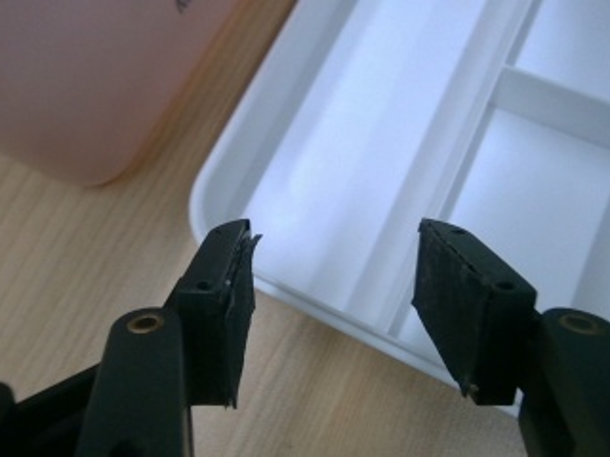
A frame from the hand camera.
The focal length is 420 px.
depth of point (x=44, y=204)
about 17.8 cm

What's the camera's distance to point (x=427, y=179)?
about 17.2 cm

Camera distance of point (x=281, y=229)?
about 17.0 cm

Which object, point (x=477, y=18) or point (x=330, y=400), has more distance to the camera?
point (x=477, y=18)

